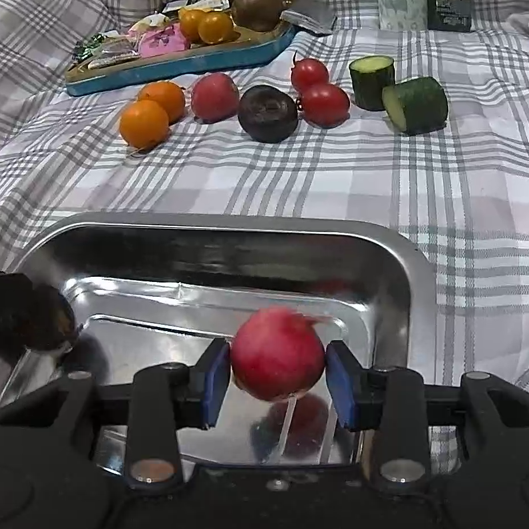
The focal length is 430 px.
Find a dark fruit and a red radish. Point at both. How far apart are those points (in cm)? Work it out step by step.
Dark fruit: pixel (267, 112), depth ≈ 30.9 cm
Red radish: pixel (276, 350), depth ≈ 12.9 cm
Offset in the image plane ≈ 13.2 cm
Depth offset = 30.9 − 12.9 = 18.0 cm
Distance = √(offset in the image plane² + depth offset²) = √(13.2² + 18.0²) = 22.3 cm
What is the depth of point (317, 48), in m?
0.440
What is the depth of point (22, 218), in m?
0.295
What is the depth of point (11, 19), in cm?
46.2
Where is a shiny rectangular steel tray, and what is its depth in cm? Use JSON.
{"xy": [152, 285], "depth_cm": 25.4}
